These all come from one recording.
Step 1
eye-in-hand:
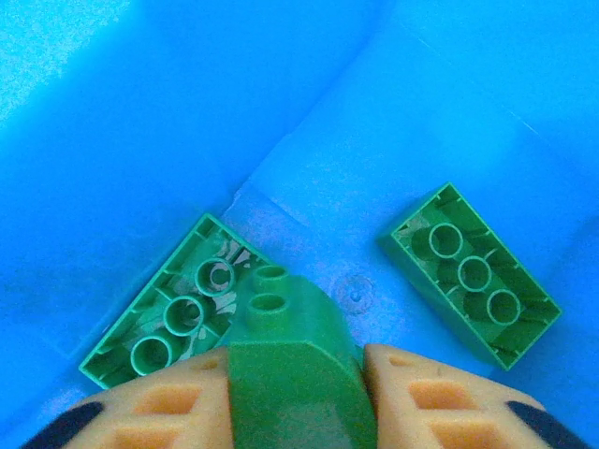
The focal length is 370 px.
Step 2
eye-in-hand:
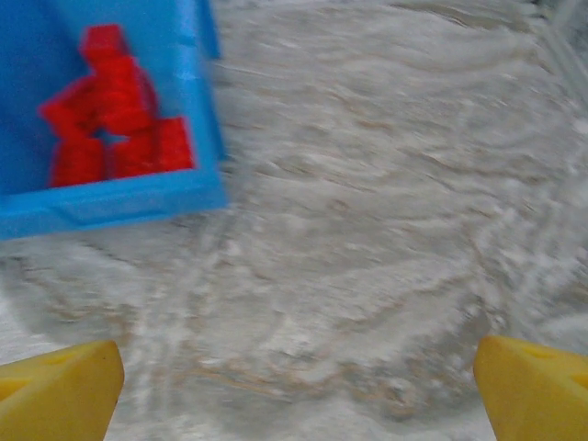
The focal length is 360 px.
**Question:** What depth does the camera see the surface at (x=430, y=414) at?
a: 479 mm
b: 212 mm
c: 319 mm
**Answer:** b: 212 mm

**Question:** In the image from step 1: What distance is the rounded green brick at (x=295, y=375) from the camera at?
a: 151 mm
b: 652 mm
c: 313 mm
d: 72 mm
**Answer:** d: 72 mm

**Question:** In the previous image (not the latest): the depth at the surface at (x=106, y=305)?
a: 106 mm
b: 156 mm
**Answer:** a: 106 mm

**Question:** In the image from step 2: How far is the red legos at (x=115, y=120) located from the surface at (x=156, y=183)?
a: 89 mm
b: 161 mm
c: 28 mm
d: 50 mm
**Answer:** a: 89 mm

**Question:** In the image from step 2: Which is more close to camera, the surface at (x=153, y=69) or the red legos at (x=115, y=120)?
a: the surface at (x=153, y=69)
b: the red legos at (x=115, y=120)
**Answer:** b: the red legos at (x=115, y=120)

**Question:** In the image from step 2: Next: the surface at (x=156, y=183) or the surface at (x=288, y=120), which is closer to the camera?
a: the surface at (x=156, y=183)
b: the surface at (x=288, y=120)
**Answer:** a: the surface at (x=156, y=183)

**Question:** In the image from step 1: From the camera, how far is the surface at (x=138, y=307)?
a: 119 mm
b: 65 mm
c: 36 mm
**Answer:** a: 119 mm

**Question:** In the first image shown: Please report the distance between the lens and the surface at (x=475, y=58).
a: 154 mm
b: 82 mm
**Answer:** a: 154 mm

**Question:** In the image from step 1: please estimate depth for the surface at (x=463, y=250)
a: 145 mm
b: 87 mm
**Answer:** a: 145 mm

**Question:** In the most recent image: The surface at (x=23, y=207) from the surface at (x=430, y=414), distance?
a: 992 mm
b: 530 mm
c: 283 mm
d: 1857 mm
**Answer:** c: 283 mm

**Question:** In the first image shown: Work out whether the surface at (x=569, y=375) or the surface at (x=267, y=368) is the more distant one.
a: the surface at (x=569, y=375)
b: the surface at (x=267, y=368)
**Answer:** a: the surface at (x=569, y=375)

